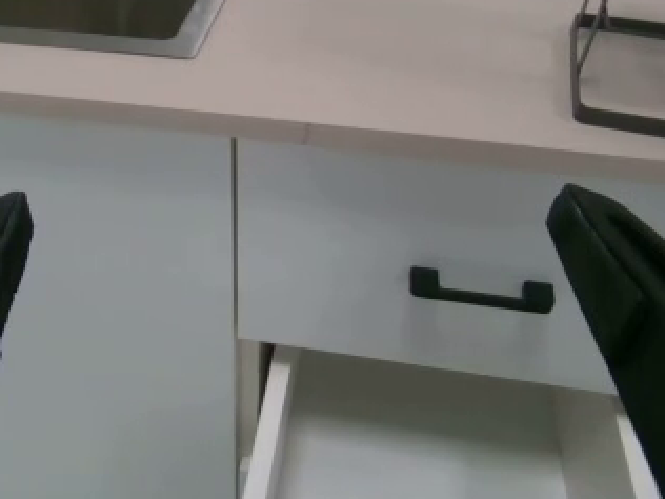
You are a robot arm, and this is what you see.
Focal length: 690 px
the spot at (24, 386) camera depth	26.3 in
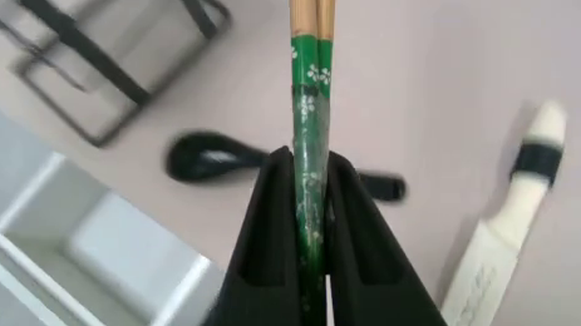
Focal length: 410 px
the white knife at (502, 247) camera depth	9.4 in
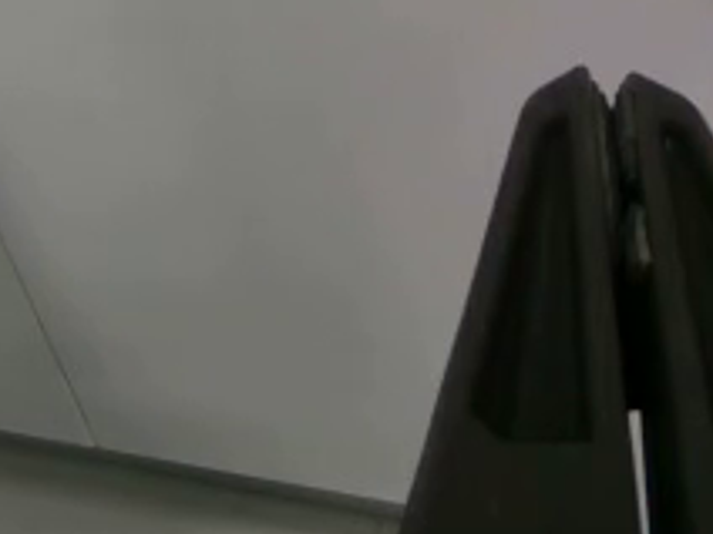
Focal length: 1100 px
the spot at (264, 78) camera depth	20.0 in
